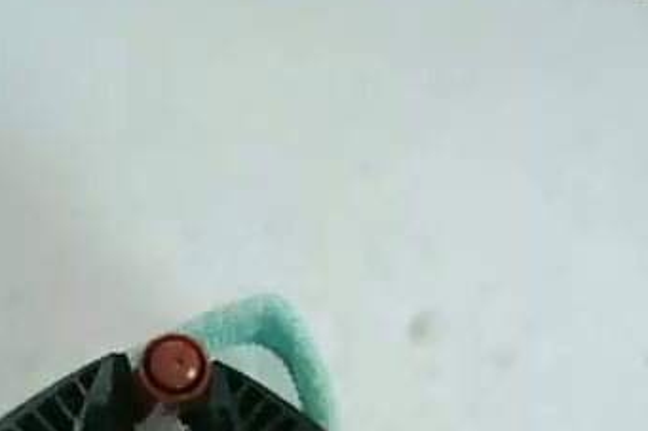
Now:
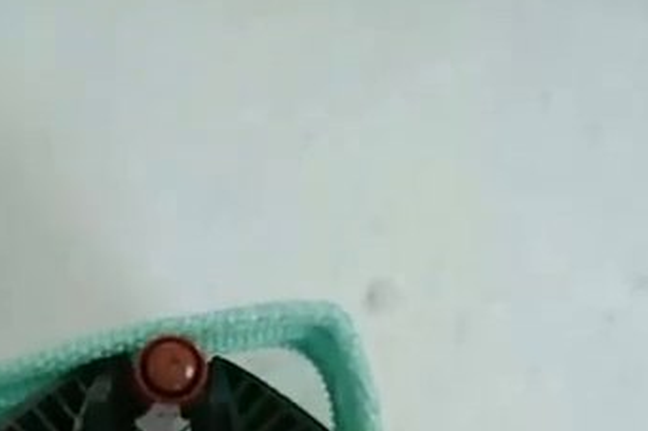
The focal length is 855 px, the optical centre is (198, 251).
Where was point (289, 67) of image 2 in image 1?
[344, 105]
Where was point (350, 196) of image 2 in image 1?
[398, 231]
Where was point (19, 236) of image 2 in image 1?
[80, 251]
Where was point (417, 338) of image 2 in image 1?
[457, 371]
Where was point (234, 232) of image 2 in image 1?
[285, 259]
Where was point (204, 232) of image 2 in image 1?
[256, 257]
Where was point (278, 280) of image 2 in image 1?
[325, 307]
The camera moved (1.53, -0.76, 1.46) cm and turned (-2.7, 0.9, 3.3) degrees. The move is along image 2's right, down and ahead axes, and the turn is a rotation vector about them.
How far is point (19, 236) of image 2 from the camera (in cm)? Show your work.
Match in image 1: (80, 251)
Lens distortion: small
Without the rotation = (80, 251) rotated by (2.7, -0.9, -3.3) degrees = (65, 218)
Disparity in x = 65 − 19 = 46 px
Pixels from centre = 65 − 198 = -133 px
Depth = (focal length × move right − pixels from centre × move ahead) / disparity = (855 × 1.53 − (-133) × 1.46) / 46 = (1308.15 − (-194.18)) / 46 = 1502.33 / 46 = 32.7 cm
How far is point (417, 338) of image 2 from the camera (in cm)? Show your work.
Match in image 1: (457, 371)
Lens distortion: small
Without the rotation = (457, 371) rotated by (2.7, -0.9, -3.3) degrees = (446, 315)
Disparity in x = 446 − 417 = 29 px
Pixels from centre = 446 − 198 = 248 px
Depth = (focal length × move right − pixels from centre × move ahead) / disparity = (855 × 1.53 − 248 × 1.46) / 29 = (1308.15 − 362.08) / 29 = 946.07 / 29 = 32.6 cm
